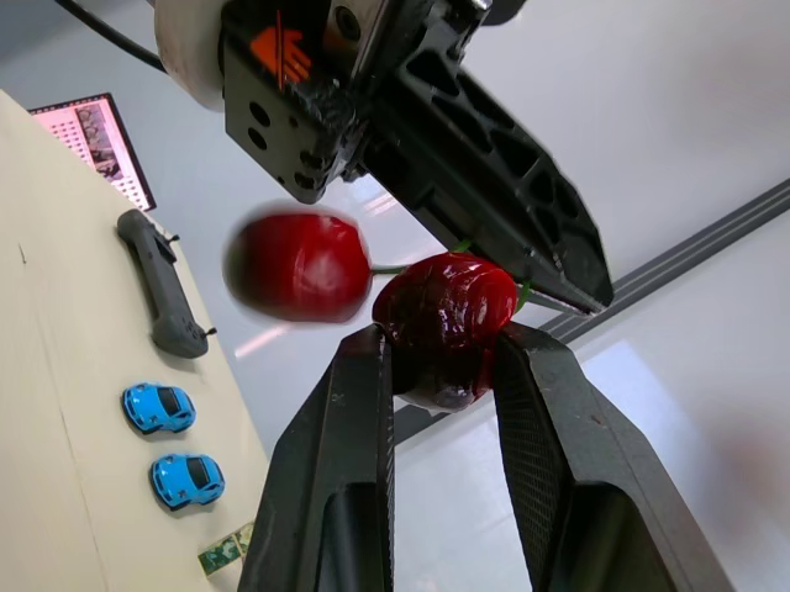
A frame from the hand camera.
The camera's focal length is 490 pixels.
* **depth reading for the red cherry at (298, 265):** 11.2 centimeters
